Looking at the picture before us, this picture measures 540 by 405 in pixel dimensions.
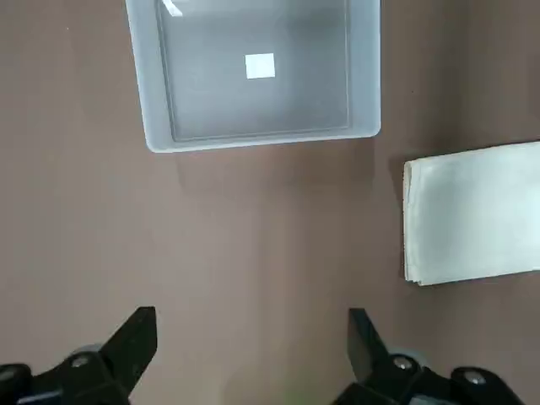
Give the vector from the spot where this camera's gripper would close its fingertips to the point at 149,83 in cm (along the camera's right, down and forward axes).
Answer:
(-16.3, -22.4, 30.3)

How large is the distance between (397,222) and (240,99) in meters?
0.35

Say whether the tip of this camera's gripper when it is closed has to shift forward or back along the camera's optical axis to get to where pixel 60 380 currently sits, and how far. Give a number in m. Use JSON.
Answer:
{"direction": "back", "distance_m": 0.066}

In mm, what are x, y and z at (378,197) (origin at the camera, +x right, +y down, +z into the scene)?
(189, -18, 580)

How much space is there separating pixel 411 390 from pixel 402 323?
0.62 m

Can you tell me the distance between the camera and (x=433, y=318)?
636 millimetres

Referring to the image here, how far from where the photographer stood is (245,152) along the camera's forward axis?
0.55 metres

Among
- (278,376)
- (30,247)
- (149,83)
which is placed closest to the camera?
(149,83)

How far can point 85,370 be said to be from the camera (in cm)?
9.3

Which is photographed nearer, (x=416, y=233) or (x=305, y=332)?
(x=416, y=233)

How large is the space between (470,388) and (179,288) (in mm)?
565

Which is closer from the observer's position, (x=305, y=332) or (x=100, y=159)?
(x=100, y=159)

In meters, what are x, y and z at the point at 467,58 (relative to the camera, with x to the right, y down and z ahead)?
(0.326, -0.247, 0.538)

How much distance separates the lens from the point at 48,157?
535 millimetres

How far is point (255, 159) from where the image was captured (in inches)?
21.84

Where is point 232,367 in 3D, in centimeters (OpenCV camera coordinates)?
(-7.6, 31.3, 63.6)

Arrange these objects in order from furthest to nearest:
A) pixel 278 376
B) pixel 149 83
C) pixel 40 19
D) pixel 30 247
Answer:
pixel 278 376 → pixel 30 247 → pixel 40 19 → pixel 149 83

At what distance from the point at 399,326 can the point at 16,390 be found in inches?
25.95

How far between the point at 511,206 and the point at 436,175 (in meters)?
0.15

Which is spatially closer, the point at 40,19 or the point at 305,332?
the point at 40,19

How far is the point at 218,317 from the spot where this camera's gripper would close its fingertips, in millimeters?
490

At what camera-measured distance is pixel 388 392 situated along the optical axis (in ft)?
0.26

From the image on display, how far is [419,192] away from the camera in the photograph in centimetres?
56.8

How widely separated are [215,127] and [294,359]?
46.1 centimetres

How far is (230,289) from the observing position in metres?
0.60

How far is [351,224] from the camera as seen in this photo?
58.8 centimetres

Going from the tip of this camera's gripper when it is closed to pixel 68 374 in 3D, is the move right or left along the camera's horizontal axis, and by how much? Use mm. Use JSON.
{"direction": "left", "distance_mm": 49}
